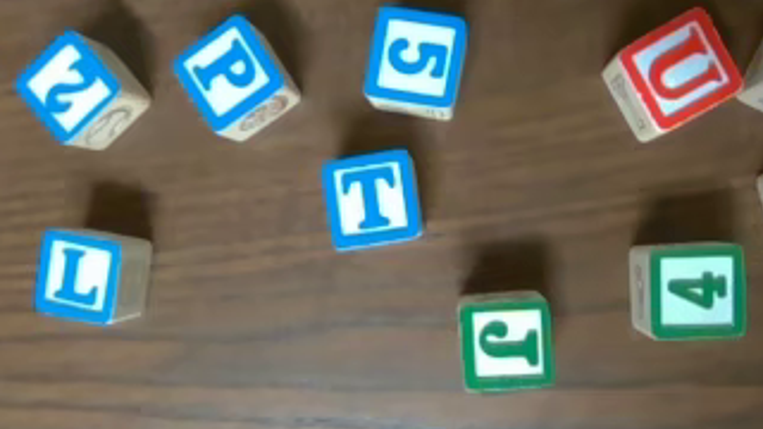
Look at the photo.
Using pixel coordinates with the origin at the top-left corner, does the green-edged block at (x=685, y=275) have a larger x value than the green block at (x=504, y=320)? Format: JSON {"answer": "yes"}
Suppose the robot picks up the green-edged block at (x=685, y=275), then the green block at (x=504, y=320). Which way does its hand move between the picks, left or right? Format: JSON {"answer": "left"}
